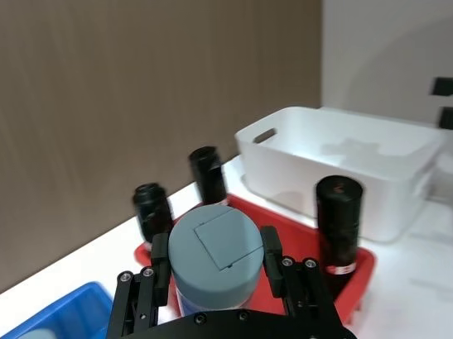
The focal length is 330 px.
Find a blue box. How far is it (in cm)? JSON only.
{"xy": [79, 316], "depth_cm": 36.2}
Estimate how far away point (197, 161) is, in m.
0.419
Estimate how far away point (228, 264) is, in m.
0.160
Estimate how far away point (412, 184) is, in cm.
43.7
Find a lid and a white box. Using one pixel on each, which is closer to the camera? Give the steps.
Lid: at (215, 245), depth ≈ 16.5 cm
White box: at (296, 146), depth ≈ 71.2 cm
Depths: 16.5 < 71.2
Answer: lid
